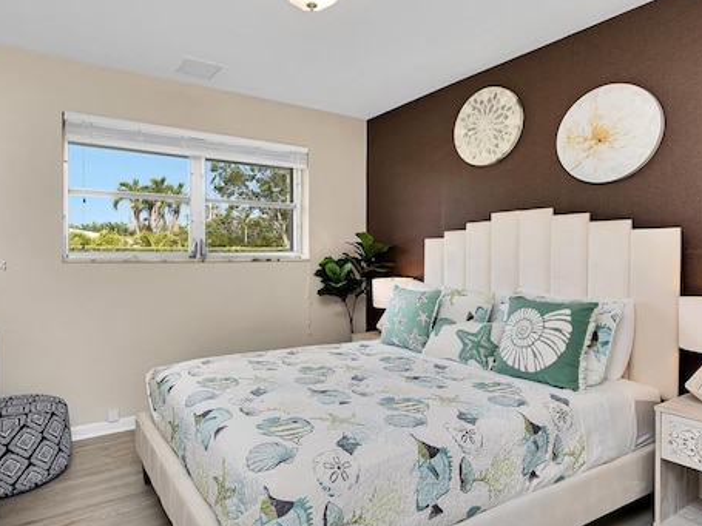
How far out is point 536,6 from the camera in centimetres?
256

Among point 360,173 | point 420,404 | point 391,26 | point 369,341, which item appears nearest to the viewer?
point 420,404

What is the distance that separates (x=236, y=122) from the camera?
3.61 m

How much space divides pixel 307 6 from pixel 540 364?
205 cm

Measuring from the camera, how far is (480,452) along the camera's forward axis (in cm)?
167

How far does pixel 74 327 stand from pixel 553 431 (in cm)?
291

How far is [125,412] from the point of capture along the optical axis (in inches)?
122

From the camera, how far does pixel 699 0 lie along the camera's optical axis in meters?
2.45

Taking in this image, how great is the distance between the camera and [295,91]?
3.63 m

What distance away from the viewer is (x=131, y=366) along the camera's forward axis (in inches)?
123

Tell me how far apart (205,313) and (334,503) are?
8.10 feet

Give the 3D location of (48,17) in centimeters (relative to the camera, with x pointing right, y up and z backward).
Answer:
(-172, 139, -236)

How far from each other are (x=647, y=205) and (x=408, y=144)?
76.8 inches

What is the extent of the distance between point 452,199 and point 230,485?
2869mm

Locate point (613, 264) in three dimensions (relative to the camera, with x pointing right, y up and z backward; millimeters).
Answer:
(1415, -9, -2618)

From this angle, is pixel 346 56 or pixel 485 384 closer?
pixel 485 384

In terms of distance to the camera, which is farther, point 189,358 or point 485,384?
point 189,358

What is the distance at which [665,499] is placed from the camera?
2175 millimetres

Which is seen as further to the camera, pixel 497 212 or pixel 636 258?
pixel 497 212

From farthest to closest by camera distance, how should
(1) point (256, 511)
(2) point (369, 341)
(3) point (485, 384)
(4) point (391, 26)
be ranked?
(2) point (369, 341)
(4) point (391, 26)
(3) point (485, 384)
(1) point (256, 511)

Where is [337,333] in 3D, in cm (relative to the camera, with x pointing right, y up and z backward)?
(-15, -68, -428)

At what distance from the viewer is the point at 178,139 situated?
11.0ft

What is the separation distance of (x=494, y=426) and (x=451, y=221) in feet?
7.14
